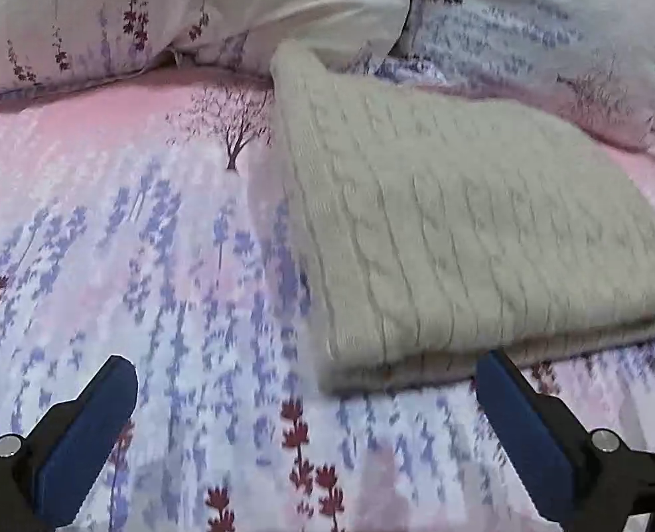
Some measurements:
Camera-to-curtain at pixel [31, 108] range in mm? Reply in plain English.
This image doesn't seem to have a curtain in it.

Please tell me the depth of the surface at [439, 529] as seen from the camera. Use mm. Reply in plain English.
121 millimetres or so.

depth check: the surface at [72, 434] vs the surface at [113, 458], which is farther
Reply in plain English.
The more distant is the surface at [113, 458].

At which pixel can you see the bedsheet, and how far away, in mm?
[42, 233], 179 millimetres

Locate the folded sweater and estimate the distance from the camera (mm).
[448, 233], 157 millimetres

